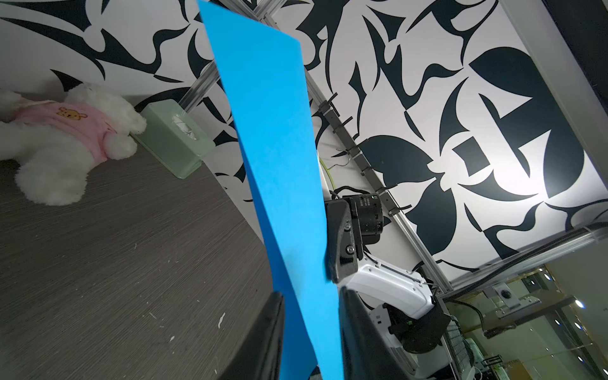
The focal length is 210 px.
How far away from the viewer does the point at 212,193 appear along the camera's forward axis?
0.71 m

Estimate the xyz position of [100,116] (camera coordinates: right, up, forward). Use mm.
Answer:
(-434, 129, 438)

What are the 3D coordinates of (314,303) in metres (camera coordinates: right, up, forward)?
(0.004, -0.074, 0.138)

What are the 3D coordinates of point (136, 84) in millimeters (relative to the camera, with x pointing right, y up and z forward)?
(-480, 255, 584)

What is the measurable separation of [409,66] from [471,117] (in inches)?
8.66

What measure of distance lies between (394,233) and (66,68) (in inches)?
36.47

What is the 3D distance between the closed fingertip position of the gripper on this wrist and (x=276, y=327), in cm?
2.1

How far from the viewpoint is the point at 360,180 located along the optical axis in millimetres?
702

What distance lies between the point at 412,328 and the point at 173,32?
2.699 feet

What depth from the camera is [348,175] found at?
27.94 inches

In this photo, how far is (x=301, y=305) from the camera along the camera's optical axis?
0.12m

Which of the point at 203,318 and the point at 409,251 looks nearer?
the point at 203,318

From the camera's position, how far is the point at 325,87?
67.6cm

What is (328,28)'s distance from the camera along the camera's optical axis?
639mm

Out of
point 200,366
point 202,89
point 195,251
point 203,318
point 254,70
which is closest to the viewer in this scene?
point 254,70

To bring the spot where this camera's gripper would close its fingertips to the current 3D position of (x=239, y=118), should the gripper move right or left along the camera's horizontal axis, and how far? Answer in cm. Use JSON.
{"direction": "left", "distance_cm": 2.7}

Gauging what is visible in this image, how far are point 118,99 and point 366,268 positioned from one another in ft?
2.06

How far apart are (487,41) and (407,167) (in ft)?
1.19

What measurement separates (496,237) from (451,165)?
10.09 inches

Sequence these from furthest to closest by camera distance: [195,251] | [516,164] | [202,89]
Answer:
[202,89], [516,164], [195,251]

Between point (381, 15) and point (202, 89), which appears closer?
point (381, 15)

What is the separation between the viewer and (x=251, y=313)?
0.59m

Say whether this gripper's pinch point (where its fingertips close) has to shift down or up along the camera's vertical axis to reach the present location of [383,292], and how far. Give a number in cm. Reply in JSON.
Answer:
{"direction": "down", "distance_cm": 12.5}

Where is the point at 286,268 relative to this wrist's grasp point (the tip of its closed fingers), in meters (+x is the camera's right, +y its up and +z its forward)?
(-0.012, 0.007, 0.019)

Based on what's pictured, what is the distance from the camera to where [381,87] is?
638 millimetres

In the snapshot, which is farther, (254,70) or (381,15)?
(381,15)

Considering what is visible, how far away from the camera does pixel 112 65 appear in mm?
500
